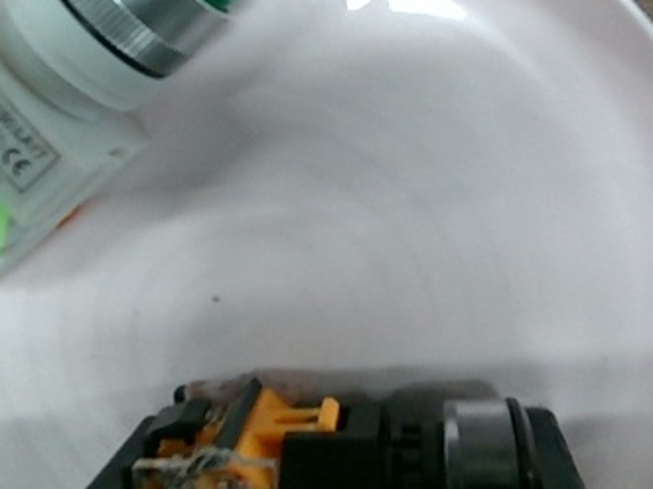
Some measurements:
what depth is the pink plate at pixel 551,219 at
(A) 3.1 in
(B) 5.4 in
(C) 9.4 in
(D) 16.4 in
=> B
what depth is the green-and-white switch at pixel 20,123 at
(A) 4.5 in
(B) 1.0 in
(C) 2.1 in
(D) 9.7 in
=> A
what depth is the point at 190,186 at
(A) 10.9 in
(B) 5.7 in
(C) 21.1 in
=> B
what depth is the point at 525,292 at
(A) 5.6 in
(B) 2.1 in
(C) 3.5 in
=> A
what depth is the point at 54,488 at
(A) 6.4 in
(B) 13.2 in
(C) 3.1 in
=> A
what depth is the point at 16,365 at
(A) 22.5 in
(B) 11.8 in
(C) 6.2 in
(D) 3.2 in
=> C
